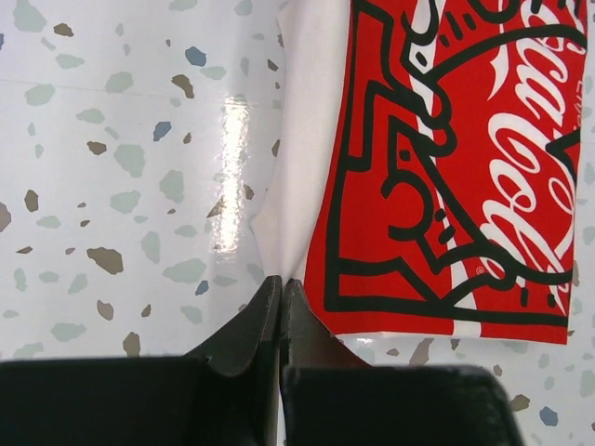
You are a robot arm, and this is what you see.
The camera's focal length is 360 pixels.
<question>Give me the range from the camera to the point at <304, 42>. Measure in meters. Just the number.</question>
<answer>0.153</answer>
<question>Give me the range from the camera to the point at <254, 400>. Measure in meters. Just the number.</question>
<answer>0.056</answer>
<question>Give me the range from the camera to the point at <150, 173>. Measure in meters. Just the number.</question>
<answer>0.239</answer>
